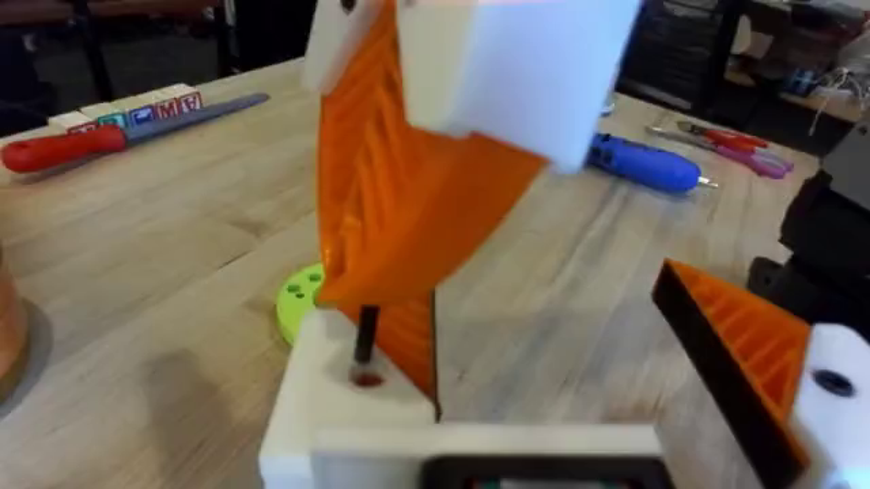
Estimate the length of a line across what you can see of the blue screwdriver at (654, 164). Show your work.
True size: about 4.5 cm
Edges: (647, 186), (659, 150)
Apparent size = sqrt((659 - 647)^2 + (186 - 150)^2) = 38 px
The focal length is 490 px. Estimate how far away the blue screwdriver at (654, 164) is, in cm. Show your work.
Depth = focal length * true size / apparent size = 490 * 4.5 / 38 = 58.0 cm
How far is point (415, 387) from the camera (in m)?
0.125
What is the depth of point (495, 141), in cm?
9.9
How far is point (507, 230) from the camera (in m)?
0.503
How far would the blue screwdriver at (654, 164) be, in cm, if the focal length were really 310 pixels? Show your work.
Depth = focal length * true size / apparent size = 310 * 4.5 / 38 = 36.7 cm
